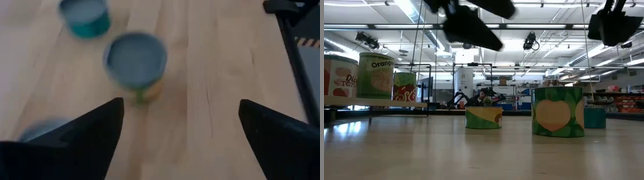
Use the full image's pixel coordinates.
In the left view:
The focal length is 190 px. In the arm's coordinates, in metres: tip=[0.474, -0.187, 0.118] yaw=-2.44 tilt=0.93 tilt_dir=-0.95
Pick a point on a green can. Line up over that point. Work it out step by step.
Green can: at (136, 60)
Going straight down, the gripper lands at: (167, 151)
Offset right in the image ~ -0.037 m
Offset up in the image ~ 0.076 m
Image right, in the arm's axes = (cos(yaw), sin(yaw)) = (cos(-2.44), sin(-2.44)) = (-0.764, -0.645)
Image up, in the arm's axes = (-sin(yaw), cos(yaw)) = (0.645, -0.764)
Move = offset right * image right + offset up * image up = -0.037 * (-0.764, -0.645) + 0.076 * (0.645, -0.764) = (0.077, -0.034) m
Goal = tip + move = (0.474, -0.187) + (0.077, -0.034) = (0.551, -0.221) m
Distance to move = sqrt(0.077**2 + (-0.034)**2) = 0.084 m
Lined up before moving (within 0.02 m)? 0.084 >= 0.02, so no
